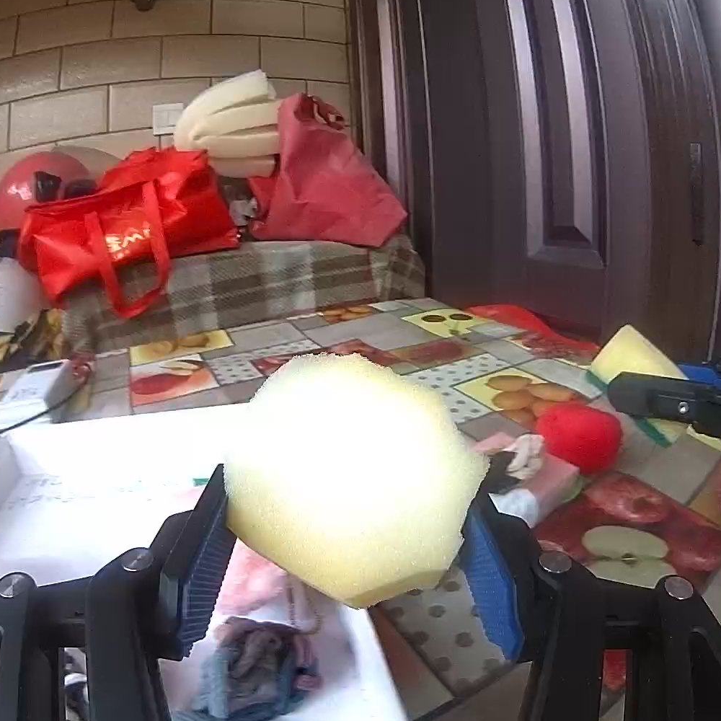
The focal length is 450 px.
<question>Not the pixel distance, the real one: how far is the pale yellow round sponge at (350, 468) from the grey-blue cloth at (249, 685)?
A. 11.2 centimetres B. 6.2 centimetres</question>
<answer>A. 11.2 centimetres</answer>
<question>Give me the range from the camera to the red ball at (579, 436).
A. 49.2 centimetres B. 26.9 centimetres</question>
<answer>B. 26.9 centimetres</answer>
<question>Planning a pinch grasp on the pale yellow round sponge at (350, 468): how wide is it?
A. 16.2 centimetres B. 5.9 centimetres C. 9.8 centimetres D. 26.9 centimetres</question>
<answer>B. 5.9 centimetres</answer>
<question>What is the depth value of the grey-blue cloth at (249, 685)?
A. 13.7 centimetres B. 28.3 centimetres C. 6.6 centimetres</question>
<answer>A. 13.7 centimetres</answer>
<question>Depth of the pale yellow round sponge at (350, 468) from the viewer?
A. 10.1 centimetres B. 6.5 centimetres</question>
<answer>A. 10.1 centimetres</answer>
